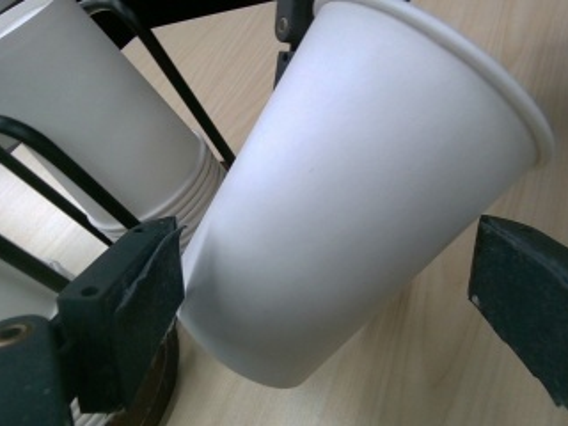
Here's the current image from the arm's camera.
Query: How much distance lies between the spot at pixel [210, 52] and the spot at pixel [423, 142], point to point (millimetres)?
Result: Roughly 416 millimetres.
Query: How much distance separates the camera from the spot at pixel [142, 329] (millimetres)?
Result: Somewhere near 73 millimetres.
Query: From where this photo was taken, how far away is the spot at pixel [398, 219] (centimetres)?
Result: Roughly 8.9 centimetres from the viewpoint.
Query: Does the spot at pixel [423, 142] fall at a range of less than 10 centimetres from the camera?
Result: Yes.
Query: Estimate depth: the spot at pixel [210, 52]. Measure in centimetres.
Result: It's roughly 44.4 centimetres from the lens.
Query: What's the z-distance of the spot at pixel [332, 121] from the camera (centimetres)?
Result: About 8.8 centimetres from the camera.
